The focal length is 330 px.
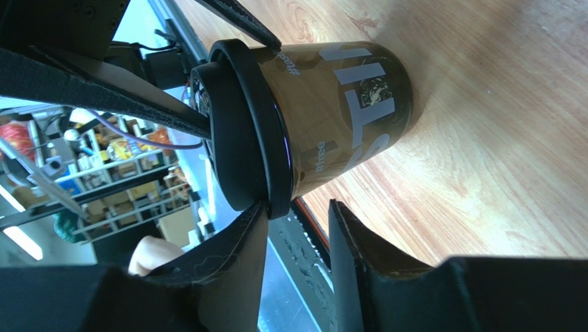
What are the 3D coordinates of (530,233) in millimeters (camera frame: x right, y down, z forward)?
(111, 32, 150)

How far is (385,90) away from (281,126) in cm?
6.8

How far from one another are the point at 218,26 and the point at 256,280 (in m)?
0.38

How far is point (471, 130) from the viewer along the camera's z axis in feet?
0.52

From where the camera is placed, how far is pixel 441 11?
0.15m

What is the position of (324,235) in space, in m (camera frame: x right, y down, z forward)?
(0.034, 0.078, 0.366)

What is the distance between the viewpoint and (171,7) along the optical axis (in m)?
0.57

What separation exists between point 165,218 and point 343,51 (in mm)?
4536

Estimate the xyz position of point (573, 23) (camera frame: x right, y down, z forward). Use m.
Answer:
(0.099, -0.050, 0.113)

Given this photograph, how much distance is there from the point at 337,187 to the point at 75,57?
0.687 feet

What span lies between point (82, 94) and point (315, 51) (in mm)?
101

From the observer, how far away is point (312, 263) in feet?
1.26

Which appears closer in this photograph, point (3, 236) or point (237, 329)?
point (237, 329)

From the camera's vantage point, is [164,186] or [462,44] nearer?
[462,44]

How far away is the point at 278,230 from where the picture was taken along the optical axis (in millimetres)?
450

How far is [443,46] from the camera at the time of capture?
158 mm

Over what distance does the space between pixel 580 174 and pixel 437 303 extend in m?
0.13

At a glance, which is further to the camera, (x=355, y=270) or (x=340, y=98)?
(x=340, y=98)

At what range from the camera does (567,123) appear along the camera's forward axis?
12.3 centimetres

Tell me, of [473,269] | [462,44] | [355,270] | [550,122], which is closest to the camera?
[473,269]

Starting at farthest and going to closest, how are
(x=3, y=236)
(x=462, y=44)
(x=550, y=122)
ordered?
1. (x=3, y=236)
2. (x=462, y=44)
3. (x=550, y=122)

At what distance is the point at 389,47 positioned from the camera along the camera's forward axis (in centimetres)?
18.7

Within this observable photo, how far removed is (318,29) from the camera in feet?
0.78
